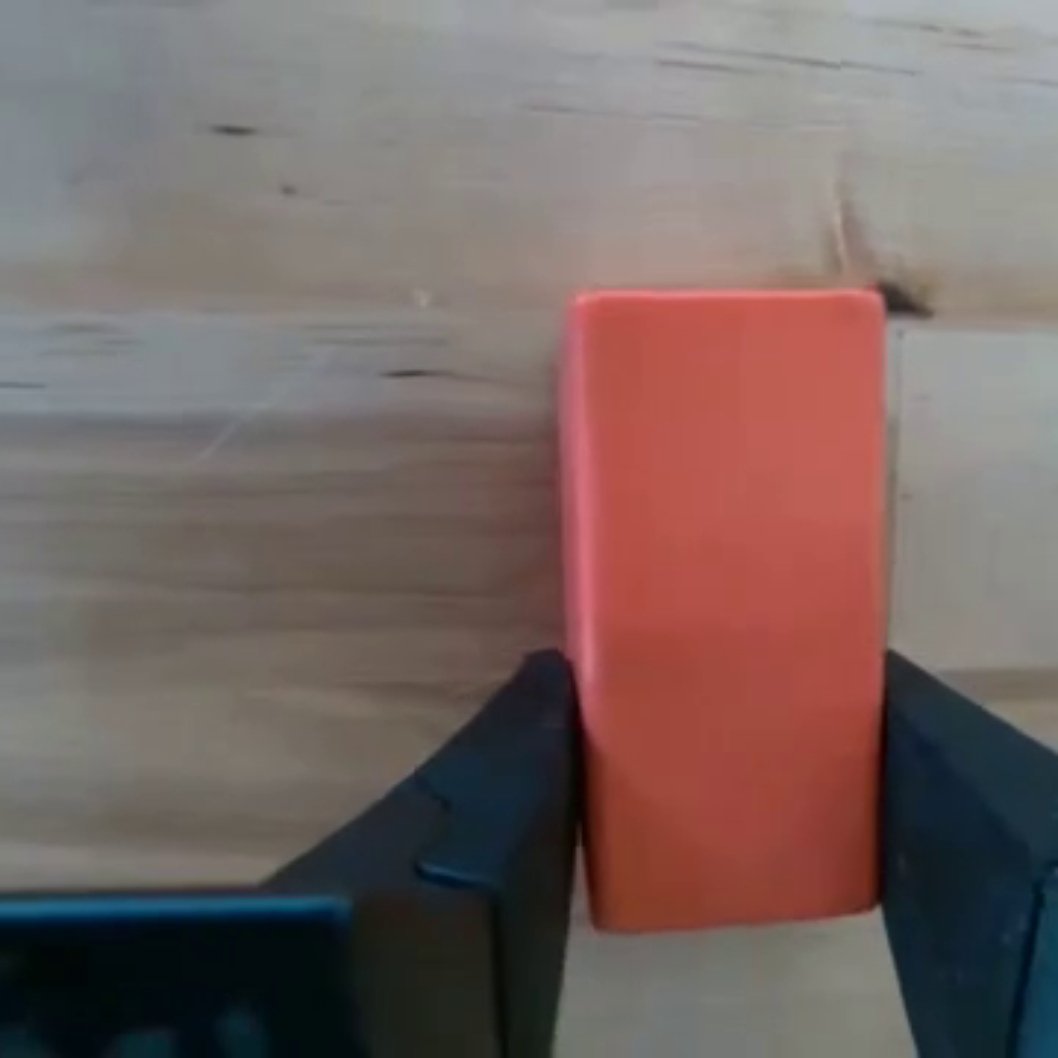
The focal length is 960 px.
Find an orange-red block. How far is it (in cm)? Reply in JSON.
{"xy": [727, 380], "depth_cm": 8.7}
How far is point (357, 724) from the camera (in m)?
0.114
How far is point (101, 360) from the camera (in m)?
0.105
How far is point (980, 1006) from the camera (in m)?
0.070
